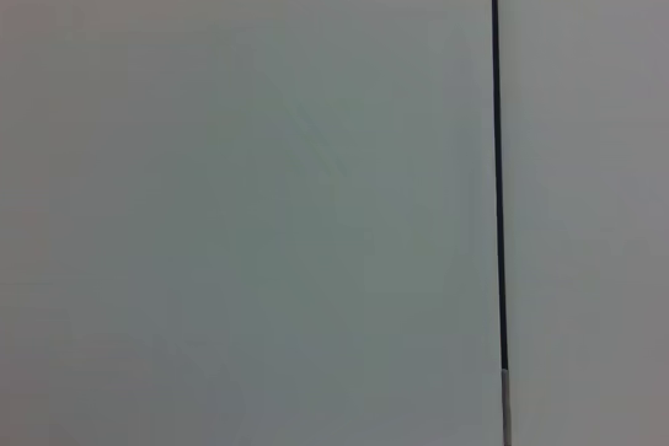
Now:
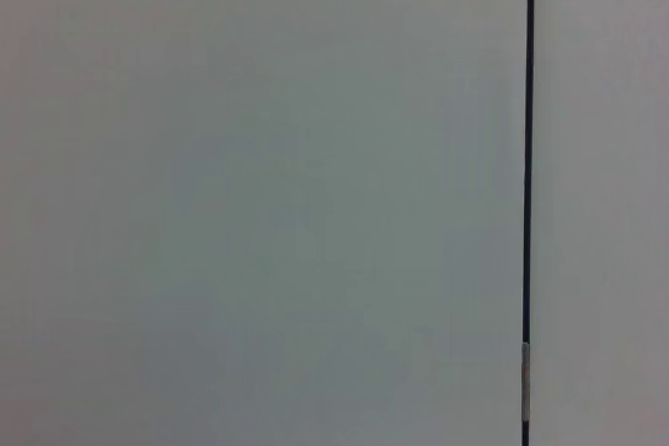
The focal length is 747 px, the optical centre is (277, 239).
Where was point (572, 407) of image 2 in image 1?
[551, 430]
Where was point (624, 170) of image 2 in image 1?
[590, 200]
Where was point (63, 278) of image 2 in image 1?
[52, 317]
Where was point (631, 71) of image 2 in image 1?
[593, 107]
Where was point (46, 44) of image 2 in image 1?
[32, 91]
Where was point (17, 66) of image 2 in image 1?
[5, 112]
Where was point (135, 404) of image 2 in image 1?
[126, 441]
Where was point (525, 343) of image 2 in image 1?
[504, 369]
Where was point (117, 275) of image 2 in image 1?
[106, 313]
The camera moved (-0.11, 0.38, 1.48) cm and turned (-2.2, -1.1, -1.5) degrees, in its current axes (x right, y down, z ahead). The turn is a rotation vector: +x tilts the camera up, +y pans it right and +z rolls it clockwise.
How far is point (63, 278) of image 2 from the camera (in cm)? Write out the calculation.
In image 1: (52, 317)
Lens distortion: small
Corrected for the turn = (52, 317) rotated by (2.2, 1.1, 1.5) degrees = (67, 282)
Disparity in x = 67 - 63 = 4 px, too small to triangulate
Estimated depth ~ 53.5 cm
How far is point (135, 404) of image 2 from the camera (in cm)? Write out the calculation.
In image 1: (126, 441)
Lens distortion: small
Corrected for the turn = (126, 441) rotated by (2.2, 1.1, 1.5) degrees = (137, 406)
Disparity in x = 137 - 135 = 2 px, too small to triangulate
Estimated depth ~ 51.7 cm
